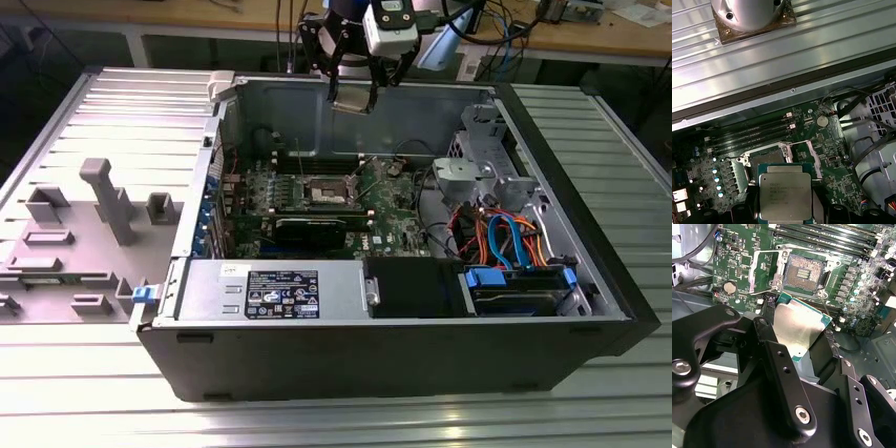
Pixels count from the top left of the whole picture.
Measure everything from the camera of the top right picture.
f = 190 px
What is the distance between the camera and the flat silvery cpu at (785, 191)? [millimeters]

142 mm or so.

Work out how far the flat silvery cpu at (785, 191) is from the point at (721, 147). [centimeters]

21.1 cm or so.

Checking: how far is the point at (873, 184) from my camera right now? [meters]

The point at (873, 184) sits about 0.336 m away.

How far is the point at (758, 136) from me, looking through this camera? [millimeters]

Somewhere near 326 mm.

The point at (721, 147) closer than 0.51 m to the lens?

Yes

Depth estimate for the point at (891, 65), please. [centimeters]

Close to 19.5 cm.

